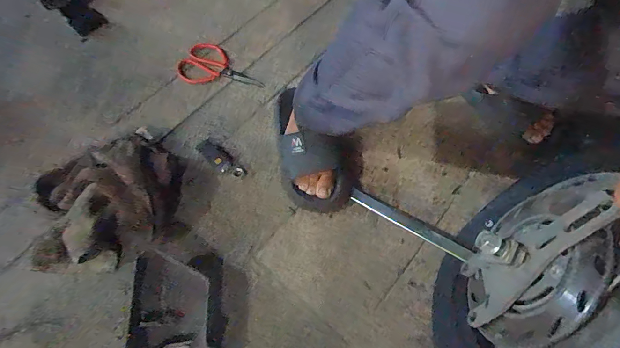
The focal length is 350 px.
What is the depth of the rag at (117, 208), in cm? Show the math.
Edges: (62, 228), (183, 170)
Real span ≈ 22.0 cm
Span in pixels = √((183 - 62)² + (228 - 170)²) = 134 px
Depth = focal length · real span / span in pixels = 350 · 22.0 / 134 = 57.5 cm
